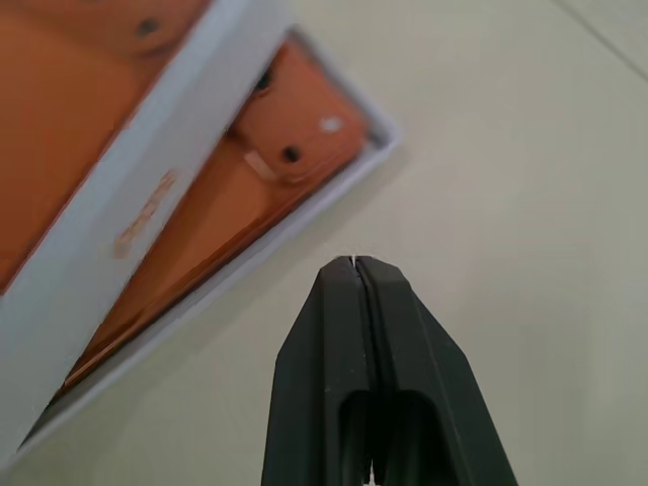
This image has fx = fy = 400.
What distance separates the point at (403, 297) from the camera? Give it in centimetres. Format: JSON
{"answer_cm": 7.3}
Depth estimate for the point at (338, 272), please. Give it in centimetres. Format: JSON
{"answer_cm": 8.1}
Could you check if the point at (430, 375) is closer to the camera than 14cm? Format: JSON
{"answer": true}
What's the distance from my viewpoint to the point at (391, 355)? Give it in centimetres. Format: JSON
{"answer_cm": 6.1}
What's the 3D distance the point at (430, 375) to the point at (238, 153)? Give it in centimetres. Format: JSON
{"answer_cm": 11.6}
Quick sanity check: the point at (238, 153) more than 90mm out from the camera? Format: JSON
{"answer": true}
